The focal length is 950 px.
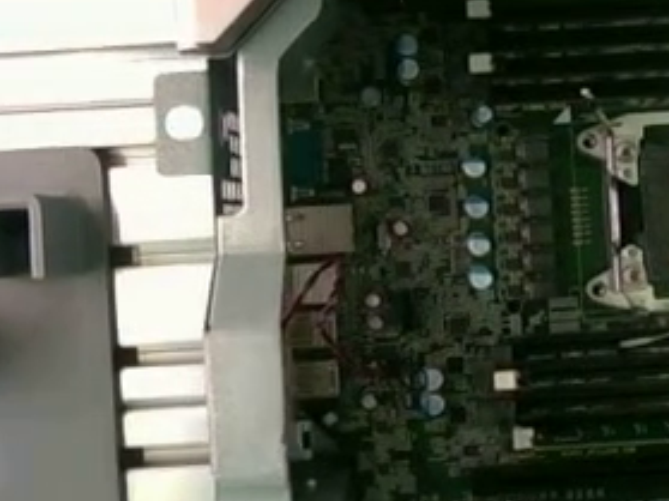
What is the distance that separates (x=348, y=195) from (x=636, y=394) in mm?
131

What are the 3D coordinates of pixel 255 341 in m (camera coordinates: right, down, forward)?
(-0.017, 0.020, 0.210)

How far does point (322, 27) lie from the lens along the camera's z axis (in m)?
0.24

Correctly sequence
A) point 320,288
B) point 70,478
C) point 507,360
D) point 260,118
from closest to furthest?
point 260,118
point 320,288
point 507,360
point 70,478

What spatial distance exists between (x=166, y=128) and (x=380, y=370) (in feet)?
0.53

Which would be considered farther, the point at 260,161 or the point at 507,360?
the point at 507,360

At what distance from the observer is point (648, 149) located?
1.136ft

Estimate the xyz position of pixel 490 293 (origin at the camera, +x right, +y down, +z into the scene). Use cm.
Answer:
(5.9, 1.6, 35.5)

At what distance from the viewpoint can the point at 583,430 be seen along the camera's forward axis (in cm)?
35.3

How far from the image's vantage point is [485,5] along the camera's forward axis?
1.101 feet

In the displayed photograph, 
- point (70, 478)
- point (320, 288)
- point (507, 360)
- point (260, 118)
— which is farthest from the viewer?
point (70, 478)

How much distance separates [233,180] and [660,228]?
19.1 cm

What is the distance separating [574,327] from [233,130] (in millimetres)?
180

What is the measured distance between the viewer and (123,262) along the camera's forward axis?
15.20 inches

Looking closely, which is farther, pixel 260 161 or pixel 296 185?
pixel 296 185

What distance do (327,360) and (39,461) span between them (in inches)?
4.94

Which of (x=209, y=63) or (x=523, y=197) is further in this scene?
(x=523, y=197)

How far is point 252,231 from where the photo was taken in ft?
0.74

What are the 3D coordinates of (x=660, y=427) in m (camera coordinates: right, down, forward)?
(0.122, 0.066, 0.351)

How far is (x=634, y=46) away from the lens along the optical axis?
1.140 feet

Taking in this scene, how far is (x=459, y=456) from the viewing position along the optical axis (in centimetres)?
35.9

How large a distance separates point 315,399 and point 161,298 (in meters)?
0.08

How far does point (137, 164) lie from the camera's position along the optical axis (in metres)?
0.38
